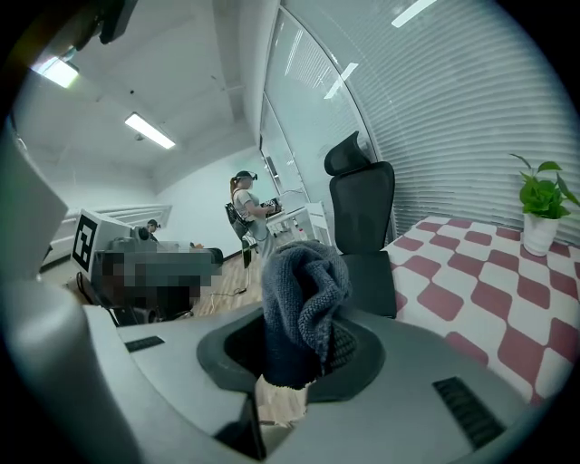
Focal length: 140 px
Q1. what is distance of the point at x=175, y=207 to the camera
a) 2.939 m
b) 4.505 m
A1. a)

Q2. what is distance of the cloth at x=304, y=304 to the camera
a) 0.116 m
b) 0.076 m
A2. b)

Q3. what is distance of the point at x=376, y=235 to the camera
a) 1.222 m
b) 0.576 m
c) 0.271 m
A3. b)

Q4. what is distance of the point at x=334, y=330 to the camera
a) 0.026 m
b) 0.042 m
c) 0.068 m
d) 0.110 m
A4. c)

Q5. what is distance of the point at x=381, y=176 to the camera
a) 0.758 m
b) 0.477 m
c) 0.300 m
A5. b)

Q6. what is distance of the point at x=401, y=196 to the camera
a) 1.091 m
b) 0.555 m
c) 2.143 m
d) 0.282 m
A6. b)

